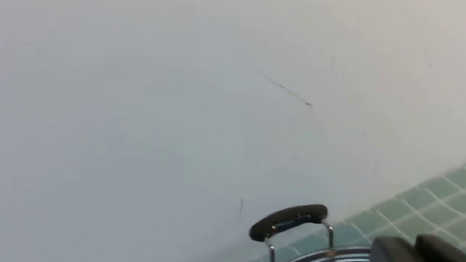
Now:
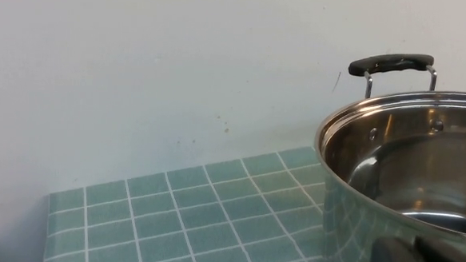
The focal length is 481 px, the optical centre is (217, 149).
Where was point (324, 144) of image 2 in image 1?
out of view
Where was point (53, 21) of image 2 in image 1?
out of view
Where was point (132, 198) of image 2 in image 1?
out of view
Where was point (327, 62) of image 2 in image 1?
[229, 194]
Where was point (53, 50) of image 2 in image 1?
out of view
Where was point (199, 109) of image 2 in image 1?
out of view
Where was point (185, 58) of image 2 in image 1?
[83, 227]
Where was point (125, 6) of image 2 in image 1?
[8, 196]
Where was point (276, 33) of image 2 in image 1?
[174, 181]
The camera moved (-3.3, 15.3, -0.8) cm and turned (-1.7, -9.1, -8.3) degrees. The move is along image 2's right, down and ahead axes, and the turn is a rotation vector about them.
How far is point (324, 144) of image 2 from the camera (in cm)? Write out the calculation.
In image 1: out of view, so can't triangulate
Depth by eye ≈ 38.2 cm
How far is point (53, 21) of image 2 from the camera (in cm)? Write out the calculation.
In image 1: out of view, so can't triangulate
Depth by eye ≈ 48.3 cm
